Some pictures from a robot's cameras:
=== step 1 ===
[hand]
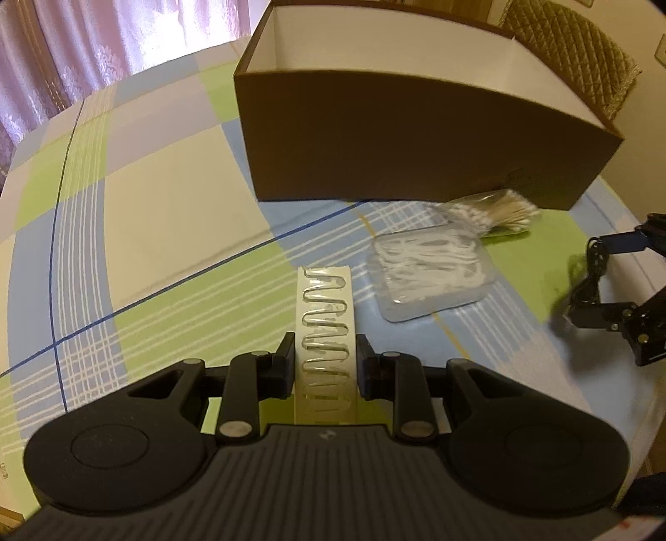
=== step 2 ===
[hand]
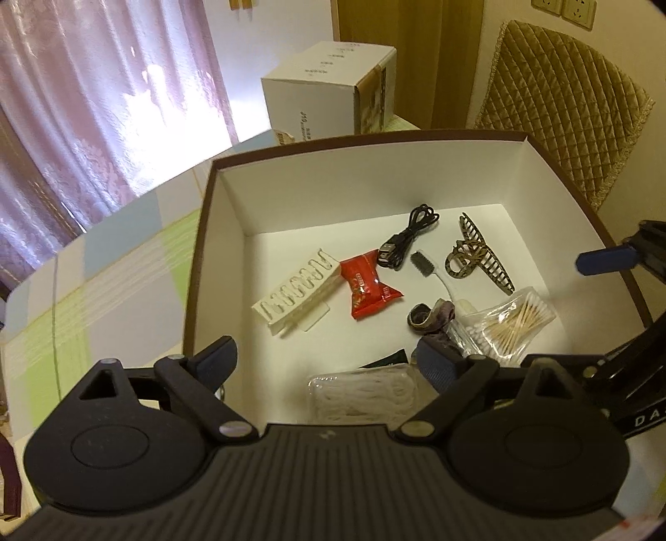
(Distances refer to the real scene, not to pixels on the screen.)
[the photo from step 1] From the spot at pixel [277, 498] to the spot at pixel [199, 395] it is 5.1 cm.
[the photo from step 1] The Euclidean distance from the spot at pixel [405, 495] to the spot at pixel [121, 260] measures 26.5 cm.
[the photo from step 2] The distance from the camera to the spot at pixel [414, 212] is 33.9 cm.
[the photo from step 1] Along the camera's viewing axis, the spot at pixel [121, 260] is 22.2 cm out.
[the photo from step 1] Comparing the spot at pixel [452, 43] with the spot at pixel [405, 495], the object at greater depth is the spot at pixel [452, 43].
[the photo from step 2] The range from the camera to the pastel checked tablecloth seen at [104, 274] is 35.0 cm.
